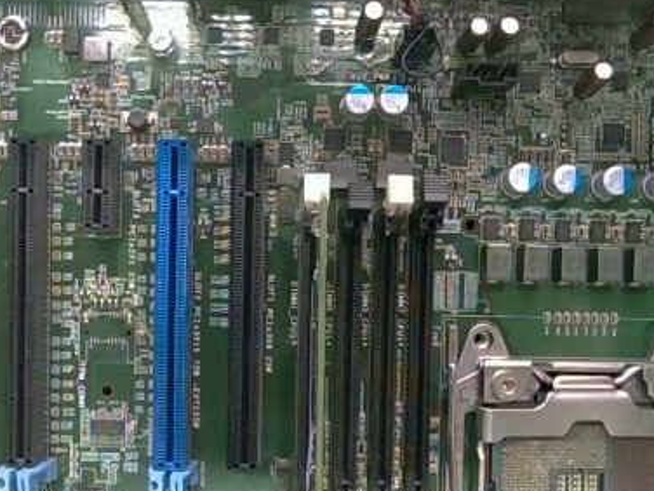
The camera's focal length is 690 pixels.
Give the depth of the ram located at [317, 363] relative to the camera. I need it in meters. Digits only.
0.190
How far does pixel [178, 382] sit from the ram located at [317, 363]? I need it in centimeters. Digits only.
3.9
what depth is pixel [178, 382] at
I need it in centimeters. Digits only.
18.6
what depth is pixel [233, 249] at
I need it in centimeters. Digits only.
19.2
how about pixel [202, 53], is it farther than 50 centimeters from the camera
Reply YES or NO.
NO
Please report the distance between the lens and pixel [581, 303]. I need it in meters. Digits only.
0.201
